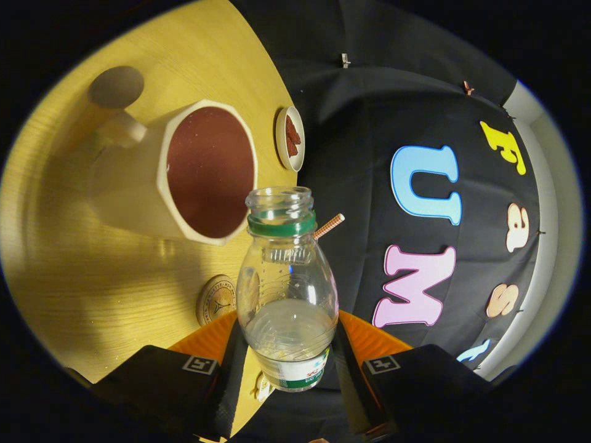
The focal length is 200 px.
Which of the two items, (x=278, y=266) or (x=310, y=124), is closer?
(x=278, y=266)

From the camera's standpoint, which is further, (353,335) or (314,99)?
(314,99)

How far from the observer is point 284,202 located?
0.264 ft

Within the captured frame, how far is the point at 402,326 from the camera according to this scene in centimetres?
58.3

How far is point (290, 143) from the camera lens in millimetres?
524

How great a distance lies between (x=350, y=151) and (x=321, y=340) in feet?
2.327

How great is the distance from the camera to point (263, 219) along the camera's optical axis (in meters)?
0.082

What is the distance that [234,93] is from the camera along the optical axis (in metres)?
0.274

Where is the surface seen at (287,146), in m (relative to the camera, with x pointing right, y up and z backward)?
(-0.021, 0.230, -0.502)

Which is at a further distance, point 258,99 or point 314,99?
point 314,99

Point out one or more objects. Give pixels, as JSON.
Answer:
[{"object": "cream octagonal cup", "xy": [181, 172]}, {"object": "striped straw", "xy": [328, 227]}, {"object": "clear plastic bottle", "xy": [286, 289]}, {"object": "yellow wooden table", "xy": [95, 271]}, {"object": "small white dish", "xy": [290, 138]}, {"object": "round wooden coaster", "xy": [216, 299]}]

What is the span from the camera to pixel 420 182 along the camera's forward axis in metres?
0.607

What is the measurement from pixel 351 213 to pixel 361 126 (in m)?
0.396

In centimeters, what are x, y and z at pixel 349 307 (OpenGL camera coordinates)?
(19.2, -34.4, -62.7)

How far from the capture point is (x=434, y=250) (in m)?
0.584

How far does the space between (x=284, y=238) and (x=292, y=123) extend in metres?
0.602

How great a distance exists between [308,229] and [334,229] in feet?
1.919

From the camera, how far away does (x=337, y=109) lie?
0.710m
